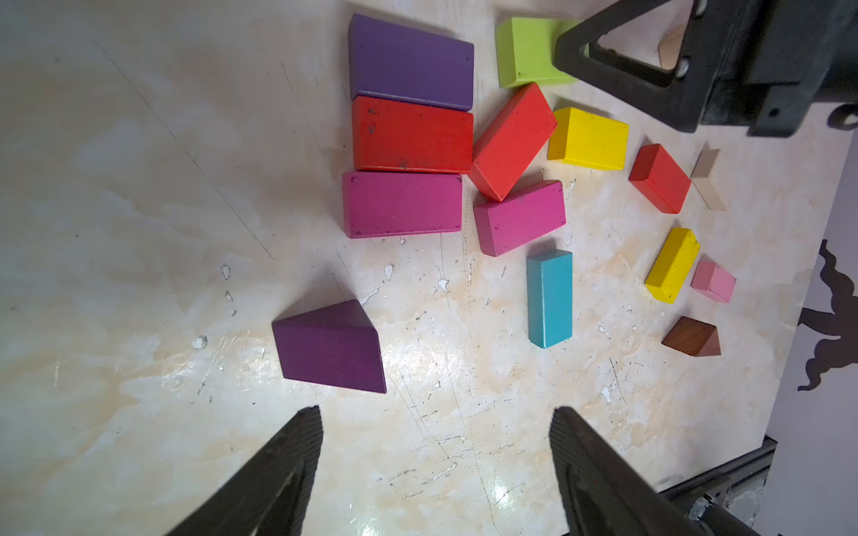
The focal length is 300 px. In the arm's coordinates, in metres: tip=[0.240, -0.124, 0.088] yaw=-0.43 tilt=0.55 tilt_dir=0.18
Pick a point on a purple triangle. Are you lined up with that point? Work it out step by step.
Purple triangle: at (329, 348)
Going straight down, the gripper lands at: (390, 367)
Gap right in the image ~ -0.023 m
Gap up in the image ~ 0.007 m
Image right, in the arm's axes = (cos(yaw), sin(yaw)) = (cos(-0.43), sin(-0.43)) = (0.909, -0.417)
Image up, in the arm's axes = (-sin(yaw), cos(yaw)) = (0.417, 0.909)
Move = gap right * image right + gap up * image up = -0.023 * (0.909, -0.417) + 0.007 * (0.417, 0.909) = (-0.018, 0.016) m
New position = tip + move = (0.240, -0.124) + (-0.018, 0.016) = (0.222, -0.108) m
Length of the move = sqrt((-0.018)**2 + 0.016**2) = 0.024 m
Lined up (within 0.02 m)? 0.024 >= 0.02, so no
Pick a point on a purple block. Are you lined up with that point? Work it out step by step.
Purple block: at (411, 60)
Going straight down, the gripper lands at: (390, 367)
Gap right in the image ~ 0.022 m
Gap up in the image ~ 0.128 m
Image right, in the arm's axes = (cos(yaw), sin(yaw)) = (cos(-0.43), sin(-0.43)) = (0.909, -0.417)
Image up, in the arm's axes = (-sin(yaw), cos(yaw)) = (0.417, 0.909)
Move = gap right * image right + gap up * image up = 0.022 * (0.909, -0.417) + 0.128 * (0.417, 0.909) = (0.073, 0.107) m
New position = tip + move = (0.240, -0.124) + (0.073, 0.107) = (0.313, -0.017) m
Length of the move = sqrt(0.073**2 + 0.107**2) = 0.130 m
Lined up (within 0.02 m)? 0.130 >= 0.02, so no
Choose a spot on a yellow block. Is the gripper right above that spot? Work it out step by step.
Yellow block: at (587, 138)
Going straight down, the gripper lands at: (390, 367)
Gap right in the image ~ 0.146 m
Gap up in the image ~ 0.104 m
Image right, in the arm's axes = (cos(yaw), sin(yaw)) = (cos(-0.43), sin(-0.43)) = (0.909, -0.417)
Image up, in the arm's axes = (-sin(yaw), cos(yaw)) = (0.417, 0.909)
Move = gap right * image right + gap up * image up = 0.146 * (0.909, -0.417) + 0.104 * (0.417, 0.909) = (0.176, 0.034) m
New position = tip + move = (0.240, -0.124) + (0.176, 0.034) = (0.416, -0.090) m
Length of the move = sqrt(0.176**2 + 0.034**2) = 0.179 m
Lined up (within 0.02 m)? 0.179 >= 0.02, so no
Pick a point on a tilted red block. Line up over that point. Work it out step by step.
Tilted red block: at (512, 138)
Going straight down, the gripper lands at: (390, 367)
Gap right in the image ~ 0.084 m
Gap up in the image ~ 0.100 m
Image right, in the arm's axes = (cos(yaw), sin(yaw)) = (cos(-0.43), sin(-0.43)) = (0.909, -0.417)
Image up, in the arm's axes = (-sin(yaw), cos(yaw)) = (0.417, 0.909)
Move = gap right * image right + gap up * image up = 0.084 * (0.909, -0.417) + 0.100 * (0.417, 0.909) = (0.118, 0.056) m
New position = tip + move = (0.240, -0.124) + (0.118, 0.056) = (0.358, -0.068) m
Length of the move = sqrt(0.118**2 + 0.056**2) = 0.131 m
Lined up before the move (within 0.02 m)? 0.131 >= 0.02, so no
